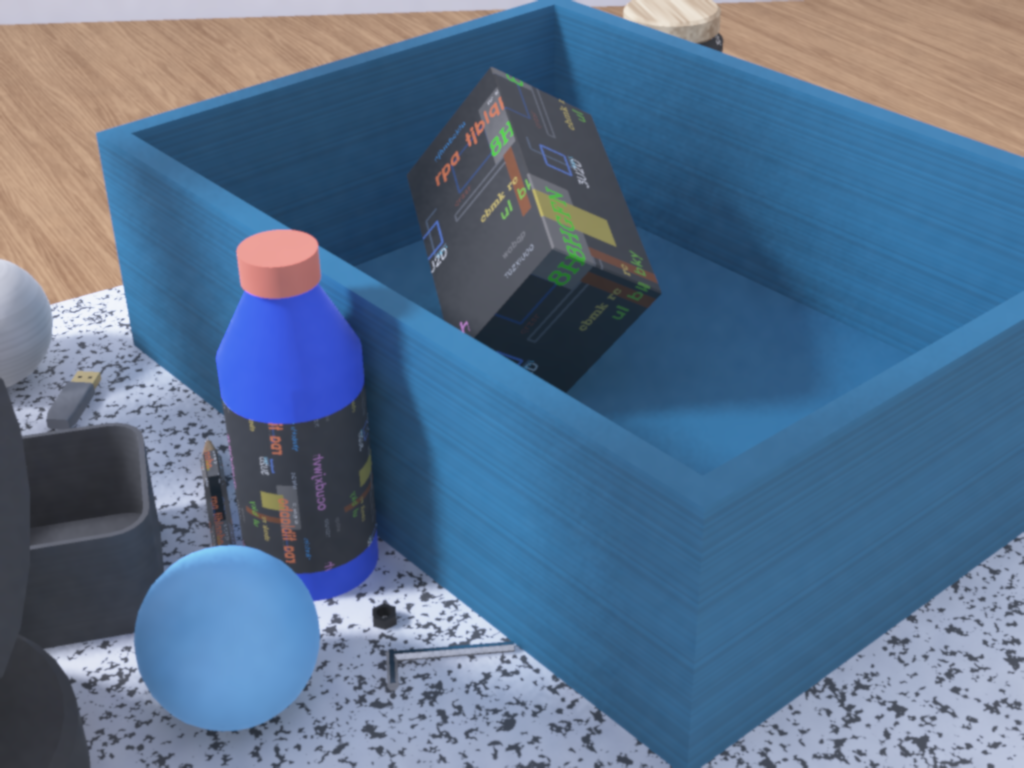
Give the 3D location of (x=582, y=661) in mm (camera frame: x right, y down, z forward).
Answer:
(26, 103, 555)

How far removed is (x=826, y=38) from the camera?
11.345 feet

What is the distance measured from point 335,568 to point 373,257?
29.0cm

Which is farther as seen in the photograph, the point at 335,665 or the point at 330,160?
the point at 330,160

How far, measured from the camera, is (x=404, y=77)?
0.819 m

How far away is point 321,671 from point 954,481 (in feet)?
0.838

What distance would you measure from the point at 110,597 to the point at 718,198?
407 millimetres

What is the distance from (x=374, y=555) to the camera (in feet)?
2.058

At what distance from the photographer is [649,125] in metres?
0.846

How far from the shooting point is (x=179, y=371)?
0.752 m

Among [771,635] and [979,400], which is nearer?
[771,635]

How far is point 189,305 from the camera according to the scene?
2.337 ft

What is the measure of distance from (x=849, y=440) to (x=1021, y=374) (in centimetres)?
11.0

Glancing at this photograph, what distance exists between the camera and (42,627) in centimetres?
58.6

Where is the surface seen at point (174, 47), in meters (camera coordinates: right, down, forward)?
(-0.785, -0.783, 3.479)

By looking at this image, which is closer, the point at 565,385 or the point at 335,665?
the point at 335,665

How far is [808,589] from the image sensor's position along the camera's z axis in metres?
0.533

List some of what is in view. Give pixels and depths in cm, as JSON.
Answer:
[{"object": "pencil", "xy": [216, 497], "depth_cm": 65.8}, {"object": "ball", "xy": [227, 638], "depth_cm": 51.4}]
